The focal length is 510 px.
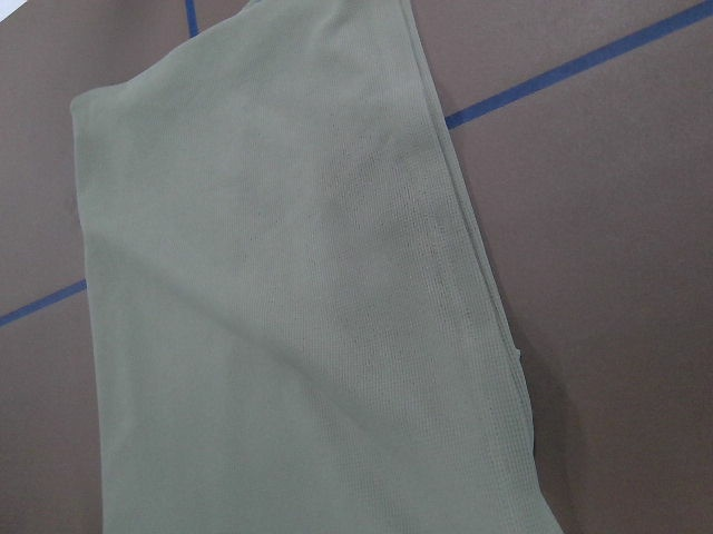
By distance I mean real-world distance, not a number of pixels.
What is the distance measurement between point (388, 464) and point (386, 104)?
0.244 metres

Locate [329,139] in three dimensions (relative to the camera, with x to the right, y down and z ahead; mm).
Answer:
(-21, -94, 385)

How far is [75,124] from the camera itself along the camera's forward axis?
53.7 centimetres

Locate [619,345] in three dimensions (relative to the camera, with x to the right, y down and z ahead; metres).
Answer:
(0.142, 0.043, 0.279)

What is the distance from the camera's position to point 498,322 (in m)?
0.309

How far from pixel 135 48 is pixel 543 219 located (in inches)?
17.40

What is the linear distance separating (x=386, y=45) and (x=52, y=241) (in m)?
0.376

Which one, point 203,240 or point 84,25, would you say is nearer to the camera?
point 203,240

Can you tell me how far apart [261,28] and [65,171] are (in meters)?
0.256

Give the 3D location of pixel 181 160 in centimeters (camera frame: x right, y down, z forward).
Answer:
(-15.6, -9.2, 45.4)

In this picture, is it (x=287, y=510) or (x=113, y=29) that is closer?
(x=287, y=510)

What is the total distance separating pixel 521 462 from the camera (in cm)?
28.1

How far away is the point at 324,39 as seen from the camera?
0.412m

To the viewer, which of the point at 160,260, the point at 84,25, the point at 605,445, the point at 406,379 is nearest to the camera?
the point at 605,445

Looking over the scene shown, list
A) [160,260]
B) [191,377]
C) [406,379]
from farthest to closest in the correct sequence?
[160,260], [191,377], [406,379]

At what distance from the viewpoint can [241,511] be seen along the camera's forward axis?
0.357 metres

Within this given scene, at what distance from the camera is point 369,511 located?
0.320m

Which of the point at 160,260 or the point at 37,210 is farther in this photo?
the point at 37,210

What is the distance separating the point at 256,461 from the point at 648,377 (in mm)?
253

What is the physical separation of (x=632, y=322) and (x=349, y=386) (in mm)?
170

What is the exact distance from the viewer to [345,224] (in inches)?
14.35

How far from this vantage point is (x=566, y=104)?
319 mm

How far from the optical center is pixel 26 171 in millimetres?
559
